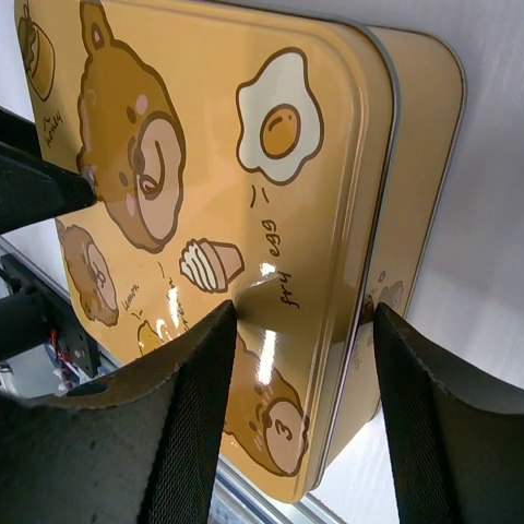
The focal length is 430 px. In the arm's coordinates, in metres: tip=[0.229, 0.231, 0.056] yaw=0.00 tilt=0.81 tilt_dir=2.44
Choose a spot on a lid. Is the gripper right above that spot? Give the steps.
Lid: pixel (214, 164)
Spot straight below the gripper: (304, 313)
Gap right in the picture ≈ -0.017 m
Gap up in the picture ≈ 0.052 m
Picture right, in the arm's axes = (cos(yaw), sin(yaw)) = (cos(0.00), sin(0.00)) = (1.000, 0.000)
Picture up, in the arm's axes = (-sin(yaw), cos(yaw)) = (0.000, 1.000)
Move = gap right * picture right + gap up * picture up = -0.017 * (1.000, 0.000) + 0.052 * (0.000, 1.000) = (-0.017, 0.052) m
New position = tip + move = (0.229, 0.231) + (-0.017, 0.052) = (0.212, 0.283) m
Distance to move = sqrt((-0.017)^2 + 0.052^2) = 0.055 m
Lined up (within 0.02 m)? 0.055 >= 0.02, so no
